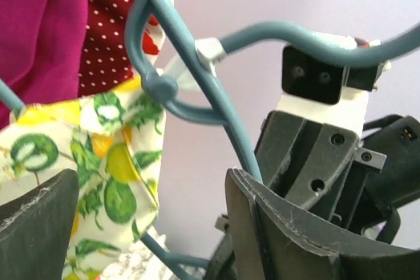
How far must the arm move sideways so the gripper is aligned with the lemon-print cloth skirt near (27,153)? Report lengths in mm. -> 55 mm to the left
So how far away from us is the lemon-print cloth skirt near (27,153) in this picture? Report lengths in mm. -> Approx. 152 mm
